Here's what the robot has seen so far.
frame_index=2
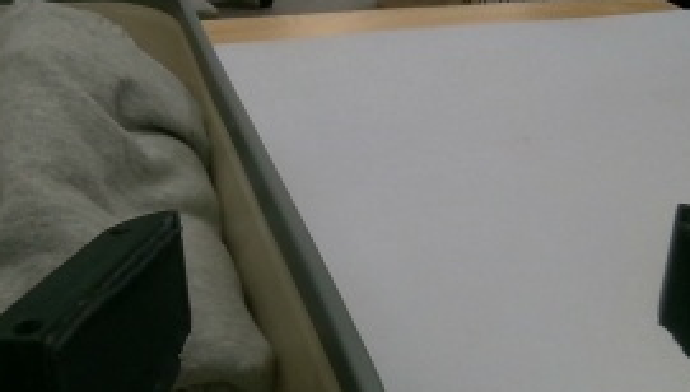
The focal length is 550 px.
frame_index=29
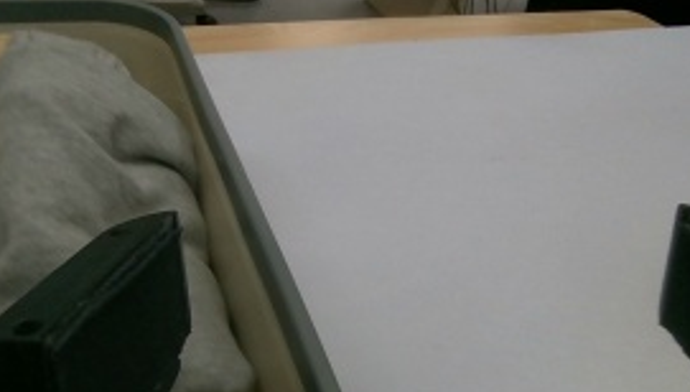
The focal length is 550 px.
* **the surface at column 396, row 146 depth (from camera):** 35.5 centimetres.
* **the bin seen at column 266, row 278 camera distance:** 15.1 centimetres.
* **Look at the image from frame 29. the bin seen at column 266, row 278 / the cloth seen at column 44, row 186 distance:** 6.1 centimetres.
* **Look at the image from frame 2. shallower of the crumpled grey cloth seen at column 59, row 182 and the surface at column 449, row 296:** The crumpled grey cloth seen at column 59, row 182.
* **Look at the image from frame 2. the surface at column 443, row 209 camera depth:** 28.2 centimetres.
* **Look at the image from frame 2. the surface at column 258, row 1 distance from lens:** 203.3 centimetres.
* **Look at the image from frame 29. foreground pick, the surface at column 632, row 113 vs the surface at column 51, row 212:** The surface at column 51, row 212.
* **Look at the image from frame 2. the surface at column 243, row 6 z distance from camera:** 198.5 centimetres.
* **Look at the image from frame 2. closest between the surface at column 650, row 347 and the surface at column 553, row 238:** The surface at column 650, row 347.
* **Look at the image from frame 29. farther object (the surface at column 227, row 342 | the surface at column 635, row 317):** The surface at column 635, row 317.
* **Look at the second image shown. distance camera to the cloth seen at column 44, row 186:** 14.2 centimetres.
